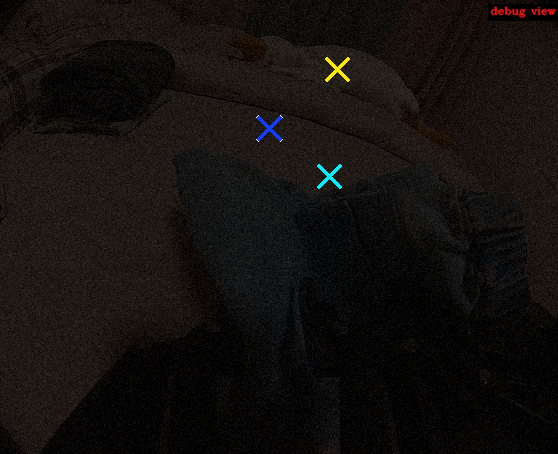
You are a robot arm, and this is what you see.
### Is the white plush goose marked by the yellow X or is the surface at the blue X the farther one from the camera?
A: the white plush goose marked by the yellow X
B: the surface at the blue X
A

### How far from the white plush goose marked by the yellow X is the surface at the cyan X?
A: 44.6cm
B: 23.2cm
A

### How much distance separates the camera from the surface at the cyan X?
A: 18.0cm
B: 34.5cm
B

